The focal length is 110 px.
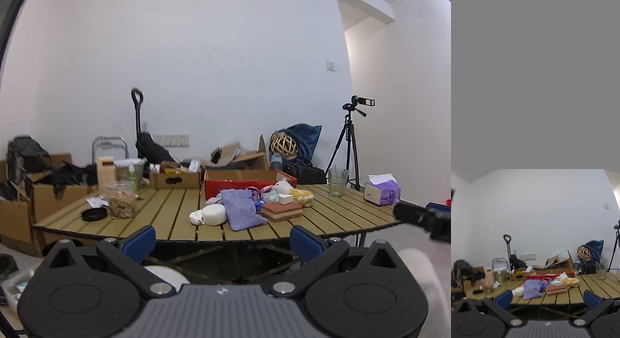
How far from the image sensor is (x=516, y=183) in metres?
1.64

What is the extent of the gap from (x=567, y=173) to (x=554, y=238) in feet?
3.95

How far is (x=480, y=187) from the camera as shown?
1838 millimetres

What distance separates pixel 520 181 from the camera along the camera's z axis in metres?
1.63

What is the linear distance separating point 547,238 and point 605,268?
1.01 meters

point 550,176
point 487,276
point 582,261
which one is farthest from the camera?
point 550,176

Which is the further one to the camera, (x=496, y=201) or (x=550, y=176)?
(x=496, y=201)

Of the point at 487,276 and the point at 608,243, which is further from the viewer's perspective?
the point at 608,243

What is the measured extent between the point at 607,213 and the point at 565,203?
0.66 metres

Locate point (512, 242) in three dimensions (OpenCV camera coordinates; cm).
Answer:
(-34.9, -16.4, 162.5)

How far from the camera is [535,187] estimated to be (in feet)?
5.12

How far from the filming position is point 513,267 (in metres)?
1.37

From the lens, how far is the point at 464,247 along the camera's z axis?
1.86 m

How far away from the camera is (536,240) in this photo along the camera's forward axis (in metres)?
1.54

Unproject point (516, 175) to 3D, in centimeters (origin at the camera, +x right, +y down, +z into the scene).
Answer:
(-40.7, -149.2, 165.1)

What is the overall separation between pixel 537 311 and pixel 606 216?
1560 mm

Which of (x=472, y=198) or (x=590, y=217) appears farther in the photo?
(x=472, y=198)

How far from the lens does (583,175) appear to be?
137.0 centimetres

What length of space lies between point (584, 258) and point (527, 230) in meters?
0.88

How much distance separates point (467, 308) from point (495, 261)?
68.05 inches

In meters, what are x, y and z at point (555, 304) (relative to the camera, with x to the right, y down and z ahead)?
(0.077, 0.200, 0.388)

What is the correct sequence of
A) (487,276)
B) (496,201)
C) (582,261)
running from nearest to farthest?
1. (487,276)
2. (582,261)
3. (496,201)

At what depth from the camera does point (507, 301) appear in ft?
0.36
